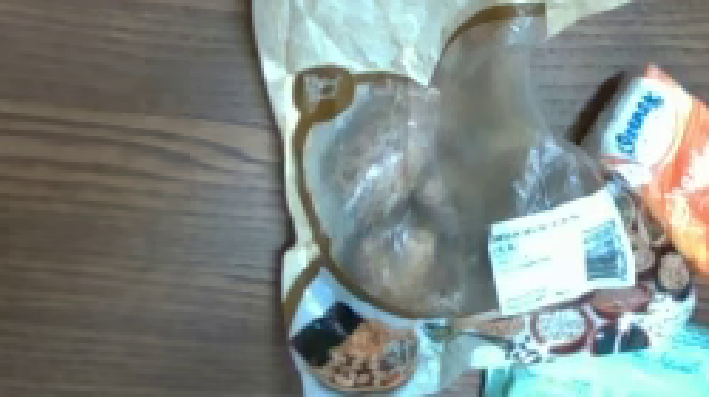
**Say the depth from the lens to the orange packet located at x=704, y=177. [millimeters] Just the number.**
351

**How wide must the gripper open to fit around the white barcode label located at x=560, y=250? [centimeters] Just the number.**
3.1

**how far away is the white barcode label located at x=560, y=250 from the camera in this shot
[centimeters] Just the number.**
30.9

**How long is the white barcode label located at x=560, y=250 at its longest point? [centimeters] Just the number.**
4.5

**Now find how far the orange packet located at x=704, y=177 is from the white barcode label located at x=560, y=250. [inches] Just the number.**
3.0

